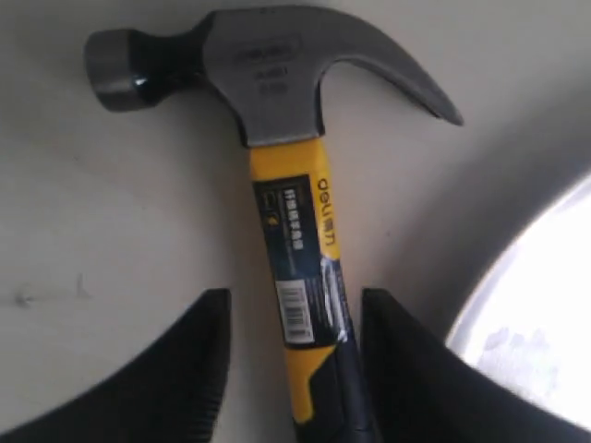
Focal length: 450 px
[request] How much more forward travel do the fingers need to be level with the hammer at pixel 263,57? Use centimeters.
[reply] 3.0 centimeters from the fingertips.
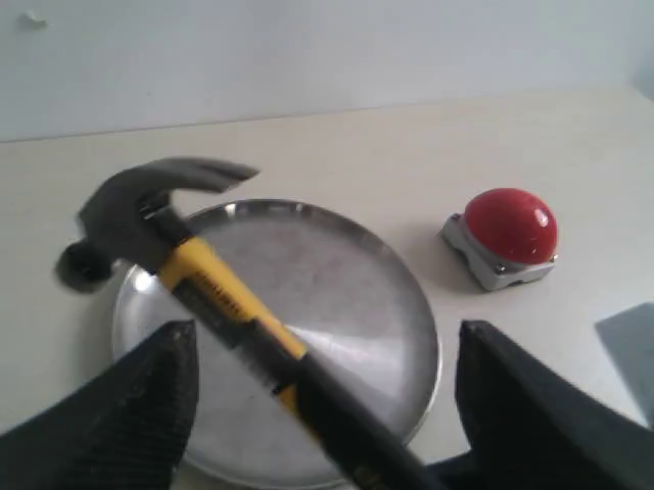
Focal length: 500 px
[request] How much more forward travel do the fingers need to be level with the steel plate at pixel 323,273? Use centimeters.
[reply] 31.7 centimeters from the fingertips.
